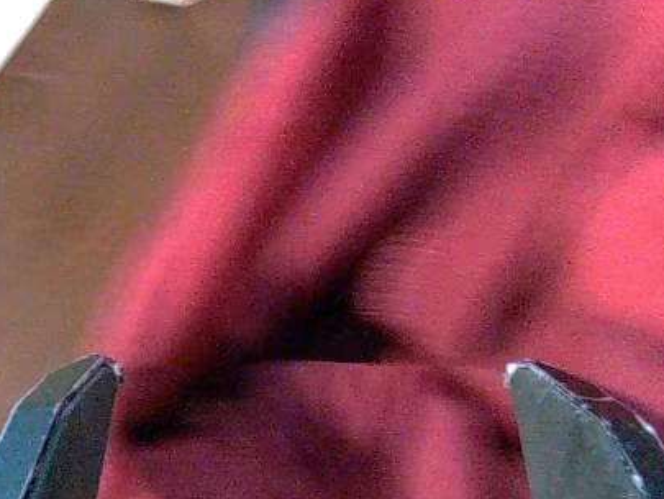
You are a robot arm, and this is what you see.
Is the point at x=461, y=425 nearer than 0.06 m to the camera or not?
No.

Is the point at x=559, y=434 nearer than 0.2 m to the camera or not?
Yes.

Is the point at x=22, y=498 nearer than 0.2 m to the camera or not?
Yes.

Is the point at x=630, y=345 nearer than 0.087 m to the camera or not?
No.

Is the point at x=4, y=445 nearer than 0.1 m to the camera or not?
Yes.

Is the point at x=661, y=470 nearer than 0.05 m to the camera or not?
No.

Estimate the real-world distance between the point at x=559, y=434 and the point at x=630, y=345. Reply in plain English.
~0.028 m

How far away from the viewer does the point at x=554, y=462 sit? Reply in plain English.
I'd say 0.097 m.

